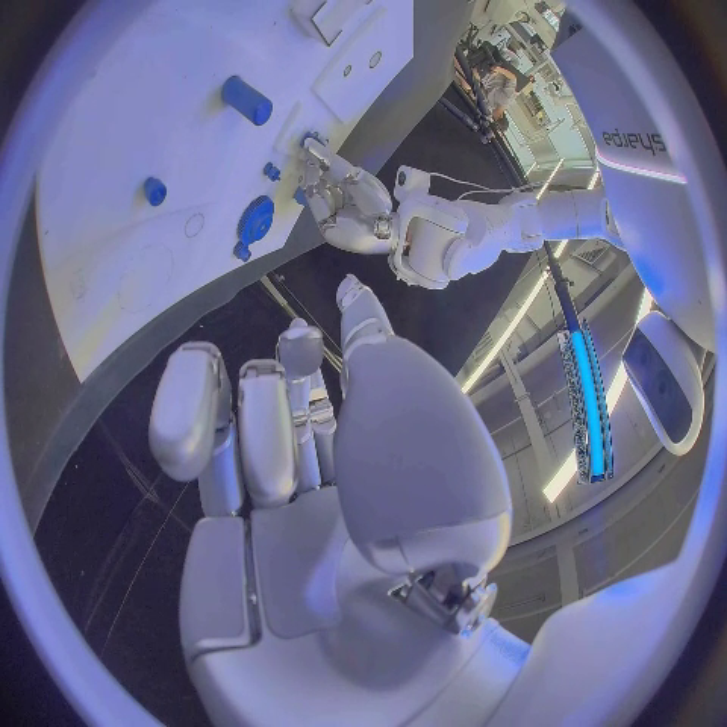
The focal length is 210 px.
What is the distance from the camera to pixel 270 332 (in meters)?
0.848

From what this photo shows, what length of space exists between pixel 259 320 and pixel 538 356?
3575 millimetres

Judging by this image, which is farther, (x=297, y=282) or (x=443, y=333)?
(x=443, y=333)

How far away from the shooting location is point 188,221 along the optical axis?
13.4 centimetres

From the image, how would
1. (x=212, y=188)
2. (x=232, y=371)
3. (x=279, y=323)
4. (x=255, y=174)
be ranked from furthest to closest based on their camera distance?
1. (x=279, y=323)
2. (x=232, y=371)
3. (x=255, y=174)
4. (x=212, y=188)

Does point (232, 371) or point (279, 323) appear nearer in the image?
point (232, 371)

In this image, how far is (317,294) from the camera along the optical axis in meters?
1.020

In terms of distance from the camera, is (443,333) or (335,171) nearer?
(335,171)

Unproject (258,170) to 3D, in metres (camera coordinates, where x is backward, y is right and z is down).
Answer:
(-0.173, -0.110, -0.173)

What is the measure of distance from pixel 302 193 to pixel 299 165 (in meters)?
0.047

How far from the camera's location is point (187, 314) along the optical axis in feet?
0.738

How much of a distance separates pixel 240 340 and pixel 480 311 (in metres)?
1.427

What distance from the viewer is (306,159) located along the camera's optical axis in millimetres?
218

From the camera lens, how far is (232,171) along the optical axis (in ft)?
0.468

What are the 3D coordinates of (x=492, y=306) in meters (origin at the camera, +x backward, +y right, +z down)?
(-1.235, 0.965, -0.320)

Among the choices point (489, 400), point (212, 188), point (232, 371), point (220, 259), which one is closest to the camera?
point (212, 188)

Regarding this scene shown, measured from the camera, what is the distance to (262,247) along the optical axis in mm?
322

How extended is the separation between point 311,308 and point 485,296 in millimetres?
1142

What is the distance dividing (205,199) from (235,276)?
0.614ft

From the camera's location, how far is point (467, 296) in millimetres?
1194

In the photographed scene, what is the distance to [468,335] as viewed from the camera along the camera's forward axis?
1265 millimetres

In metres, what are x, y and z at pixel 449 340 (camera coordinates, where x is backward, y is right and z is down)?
(-1.256, 0.607, -0.122)

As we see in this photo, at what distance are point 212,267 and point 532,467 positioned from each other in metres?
3.231
